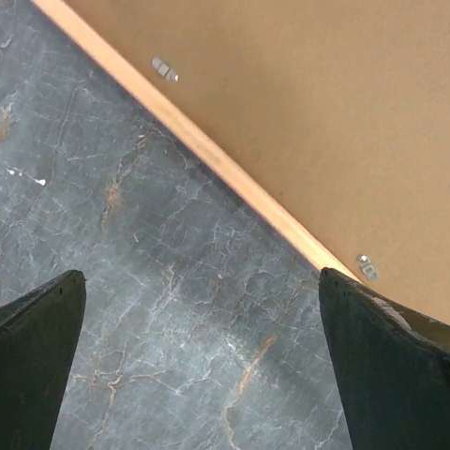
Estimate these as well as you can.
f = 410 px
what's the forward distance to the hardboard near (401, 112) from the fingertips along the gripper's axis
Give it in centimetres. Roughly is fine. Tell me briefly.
Close to 15 centimeters.
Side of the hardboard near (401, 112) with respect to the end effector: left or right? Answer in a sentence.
I'd say right.
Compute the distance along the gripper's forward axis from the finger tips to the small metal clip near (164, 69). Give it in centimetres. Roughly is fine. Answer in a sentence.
The small metal clip near (164, 69) is 19 centimeters ahead.
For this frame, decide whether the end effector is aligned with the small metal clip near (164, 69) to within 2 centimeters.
no
